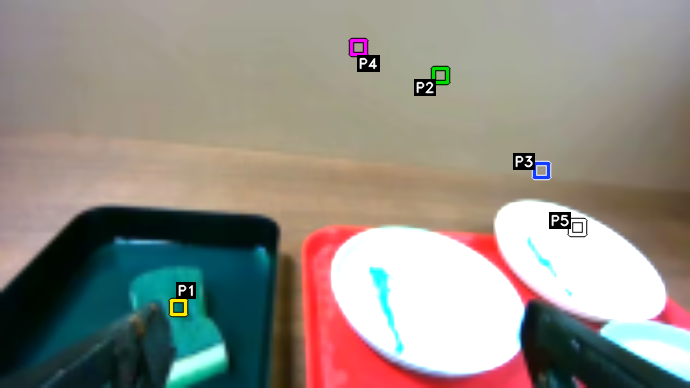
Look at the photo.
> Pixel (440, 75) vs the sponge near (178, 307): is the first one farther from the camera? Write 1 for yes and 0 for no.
1
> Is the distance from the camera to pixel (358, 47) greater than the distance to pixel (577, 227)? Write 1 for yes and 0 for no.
1
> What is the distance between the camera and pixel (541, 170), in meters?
0.706 m.
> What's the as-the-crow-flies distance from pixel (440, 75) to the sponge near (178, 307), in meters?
0.513 m.
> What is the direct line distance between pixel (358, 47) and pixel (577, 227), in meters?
0.407 m.
